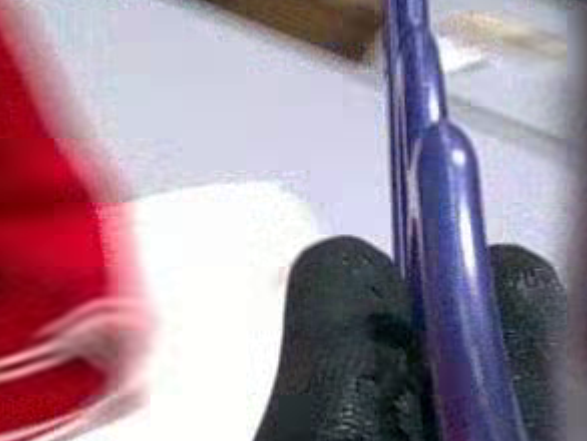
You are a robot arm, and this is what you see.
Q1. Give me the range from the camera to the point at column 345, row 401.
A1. About 6.7 cm.

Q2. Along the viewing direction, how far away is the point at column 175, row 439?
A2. 31.8 cm.

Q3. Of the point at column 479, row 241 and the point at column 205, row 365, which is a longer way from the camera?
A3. The point at column 205, row 365 sits farther back.

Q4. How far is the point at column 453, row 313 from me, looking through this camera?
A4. Looks like 6.9 cm.

